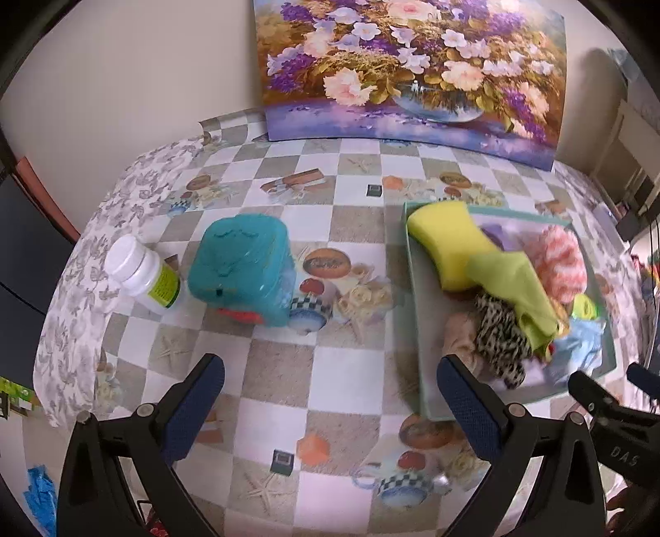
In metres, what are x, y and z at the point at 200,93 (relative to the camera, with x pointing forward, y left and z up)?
(0.409, 0.300, 0.441)

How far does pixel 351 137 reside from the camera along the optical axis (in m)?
0.40

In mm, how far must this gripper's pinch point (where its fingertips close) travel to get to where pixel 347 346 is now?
110

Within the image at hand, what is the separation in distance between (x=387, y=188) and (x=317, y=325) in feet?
0.70

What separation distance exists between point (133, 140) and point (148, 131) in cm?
8.0

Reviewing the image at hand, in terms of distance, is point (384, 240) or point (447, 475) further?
point (384, 240)

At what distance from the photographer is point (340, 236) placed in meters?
0.30

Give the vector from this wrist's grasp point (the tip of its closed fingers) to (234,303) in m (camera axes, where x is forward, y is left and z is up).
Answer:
(0.050, 0.070, 0.020)

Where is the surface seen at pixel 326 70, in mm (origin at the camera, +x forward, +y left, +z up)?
(312, 3, 356)

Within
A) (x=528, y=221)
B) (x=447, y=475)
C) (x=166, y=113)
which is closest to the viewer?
(x=447, y=475)

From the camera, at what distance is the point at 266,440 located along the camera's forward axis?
196 mm

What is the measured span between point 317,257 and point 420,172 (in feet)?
0.71

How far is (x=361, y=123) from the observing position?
378 millimetres

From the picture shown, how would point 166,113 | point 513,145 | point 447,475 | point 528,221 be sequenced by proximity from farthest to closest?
1. point 166,113
2. point 513,145
3. point 528,221
4. point 447,475

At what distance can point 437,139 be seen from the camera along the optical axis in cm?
37.1

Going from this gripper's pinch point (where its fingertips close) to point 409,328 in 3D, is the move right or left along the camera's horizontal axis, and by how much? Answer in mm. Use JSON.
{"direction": "right", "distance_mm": 80}

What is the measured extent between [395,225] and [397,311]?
112mm

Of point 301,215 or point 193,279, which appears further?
point 301,215

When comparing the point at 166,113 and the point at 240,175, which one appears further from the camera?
the point at 166,113

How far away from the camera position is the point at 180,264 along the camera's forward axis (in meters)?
0.30

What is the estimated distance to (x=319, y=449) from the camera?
190mm

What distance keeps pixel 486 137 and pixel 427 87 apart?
0.14 metres

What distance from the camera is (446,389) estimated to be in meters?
0.10

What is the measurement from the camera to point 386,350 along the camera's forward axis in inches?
9.07

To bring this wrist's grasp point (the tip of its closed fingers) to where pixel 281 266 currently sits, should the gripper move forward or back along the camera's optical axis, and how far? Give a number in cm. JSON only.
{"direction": "forward", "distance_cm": 6.5}

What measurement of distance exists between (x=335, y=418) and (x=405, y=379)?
0.07m

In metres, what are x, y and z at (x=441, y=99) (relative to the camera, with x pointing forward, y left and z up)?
(0.317, -0.193, 0.315)
